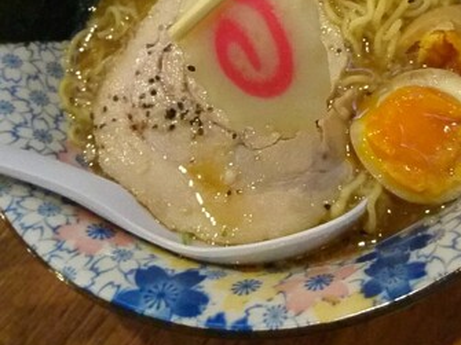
| the chashu pork slice at column 207, row 149 - width | 81 millimetres |
| 3D distance between the chashu pork slice at column 207, row 149 and the soft-boiled egg half at column 427, row 135 | 72 millimetres |
